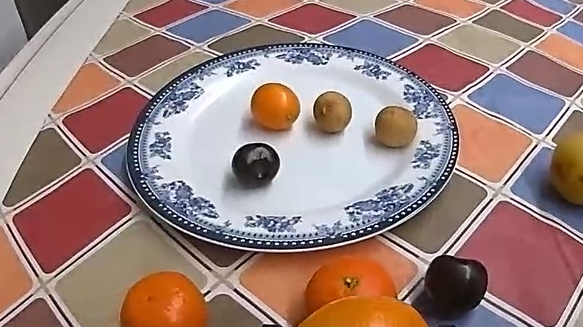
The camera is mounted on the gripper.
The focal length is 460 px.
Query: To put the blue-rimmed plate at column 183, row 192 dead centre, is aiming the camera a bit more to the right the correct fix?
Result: No.
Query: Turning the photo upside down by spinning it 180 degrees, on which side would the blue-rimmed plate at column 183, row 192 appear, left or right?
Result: Right.
